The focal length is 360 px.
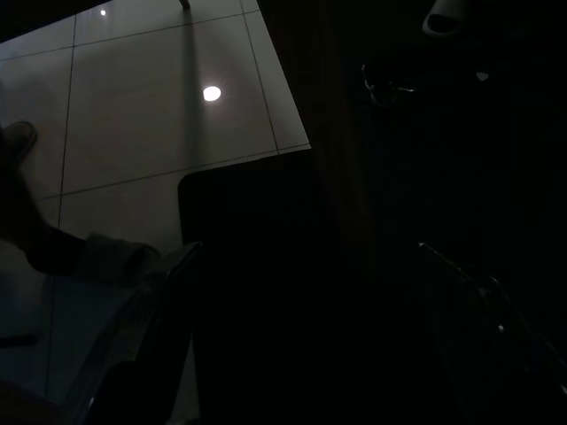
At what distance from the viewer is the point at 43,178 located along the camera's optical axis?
0.976 meters

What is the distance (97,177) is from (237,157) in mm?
388

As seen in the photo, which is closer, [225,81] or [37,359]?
[37,359]

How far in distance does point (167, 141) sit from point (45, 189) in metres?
0.355

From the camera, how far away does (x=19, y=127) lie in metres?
1.035

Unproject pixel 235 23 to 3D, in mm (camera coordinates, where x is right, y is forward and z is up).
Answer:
(-165, 1177, 636)

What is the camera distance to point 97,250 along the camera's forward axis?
2.637 ft

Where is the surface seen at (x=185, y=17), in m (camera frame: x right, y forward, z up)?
(-0.343, 1.222, 0.684)

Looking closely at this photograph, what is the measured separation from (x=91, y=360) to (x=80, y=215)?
0.976m

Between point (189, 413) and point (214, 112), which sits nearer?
point (189, 413)

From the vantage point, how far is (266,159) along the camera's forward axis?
927 millimetres

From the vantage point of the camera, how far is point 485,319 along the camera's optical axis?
0.074 metres

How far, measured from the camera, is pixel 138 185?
0.935m

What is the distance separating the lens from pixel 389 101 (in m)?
0.923

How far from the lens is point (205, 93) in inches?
41.33

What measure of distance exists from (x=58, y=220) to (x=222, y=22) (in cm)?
80.9

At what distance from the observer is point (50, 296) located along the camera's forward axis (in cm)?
82.8

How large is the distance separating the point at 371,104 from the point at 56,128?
0.923m

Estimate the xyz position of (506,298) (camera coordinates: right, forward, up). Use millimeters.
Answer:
(49, 78, -19)

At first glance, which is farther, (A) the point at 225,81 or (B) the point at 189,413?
(A) the point at 225,81

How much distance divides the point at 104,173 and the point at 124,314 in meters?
1.005
